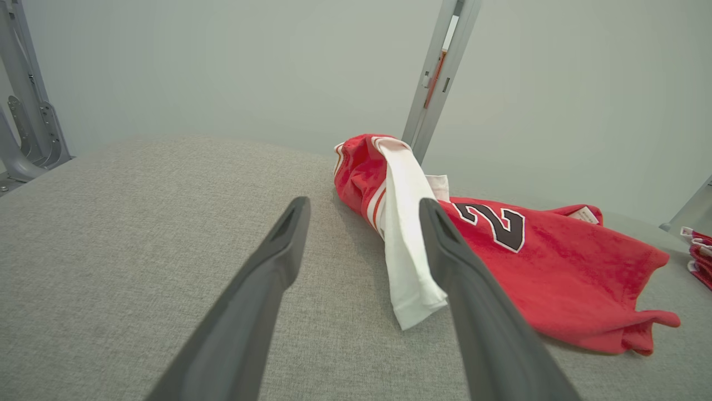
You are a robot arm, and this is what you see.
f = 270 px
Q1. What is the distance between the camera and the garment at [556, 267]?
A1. ~10.8 inches

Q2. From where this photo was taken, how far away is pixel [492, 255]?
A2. ~10.5 inches

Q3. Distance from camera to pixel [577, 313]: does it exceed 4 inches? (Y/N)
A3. Y

